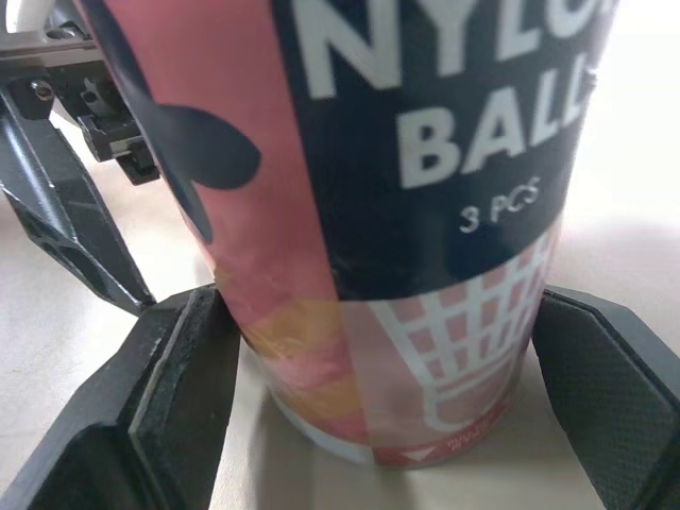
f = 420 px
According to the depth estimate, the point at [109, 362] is 6.2 cm from the camera.
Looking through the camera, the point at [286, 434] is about 9.8 cm away.
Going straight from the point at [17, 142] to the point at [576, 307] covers 12.1 cm.
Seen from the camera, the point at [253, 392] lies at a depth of 10.6 cm.
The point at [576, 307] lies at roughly 7.5 cm from the camera.
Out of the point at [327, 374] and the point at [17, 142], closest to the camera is the point at [327, 374].
